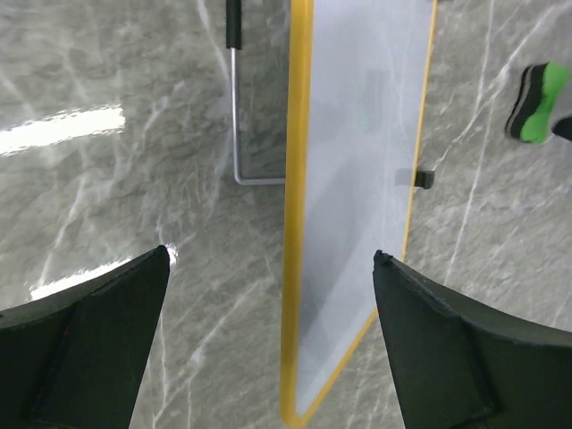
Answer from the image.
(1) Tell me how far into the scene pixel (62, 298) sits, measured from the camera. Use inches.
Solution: 3.6 inches
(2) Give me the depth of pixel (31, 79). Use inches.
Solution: 8.1 inches
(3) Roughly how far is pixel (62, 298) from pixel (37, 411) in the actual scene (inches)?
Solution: 1.1 inches
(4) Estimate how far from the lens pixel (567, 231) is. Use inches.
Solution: 16.8 inches
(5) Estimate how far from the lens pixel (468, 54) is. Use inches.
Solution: 12.2 inches
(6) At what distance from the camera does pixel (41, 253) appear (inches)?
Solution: 9.1 inches
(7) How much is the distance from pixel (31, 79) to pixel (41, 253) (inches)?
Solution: 4.3 inches
